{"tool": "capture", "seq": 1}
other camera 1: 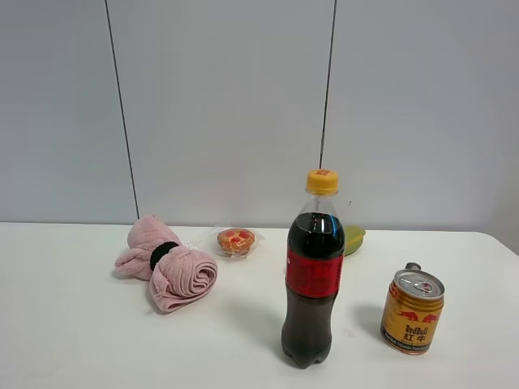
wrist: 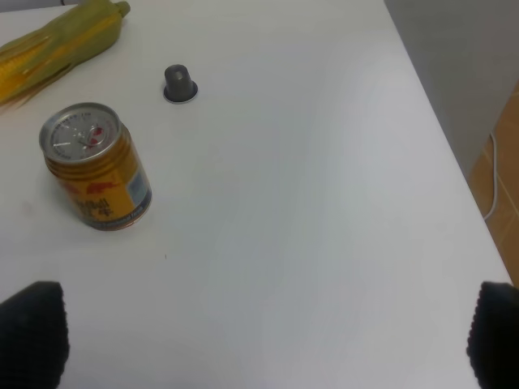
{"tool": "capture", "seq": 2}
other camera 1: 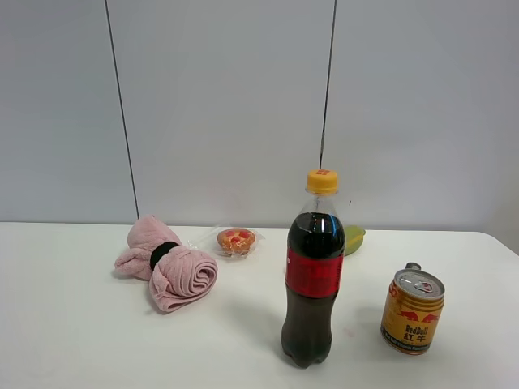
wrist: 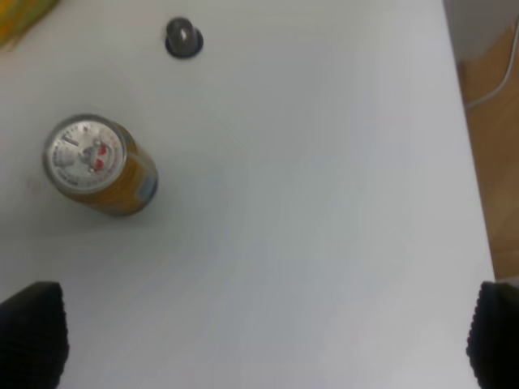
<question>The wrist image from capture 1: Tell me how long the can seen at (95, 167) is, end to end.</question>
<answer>About 4.3 inches, I think.</answer>
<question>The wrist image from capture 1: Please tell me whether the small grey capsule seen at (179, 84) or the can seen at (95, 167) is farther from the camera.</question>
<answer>That would be the small grey capsule.</answer>
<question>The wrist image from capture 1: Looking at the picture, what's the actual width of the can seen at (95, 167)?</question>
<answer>The can seen at (95, 167): about 2.5 inches.</answer>
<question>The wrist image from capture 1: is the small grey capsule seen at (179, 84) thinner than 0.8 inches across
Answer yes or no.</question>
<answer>No</answer>
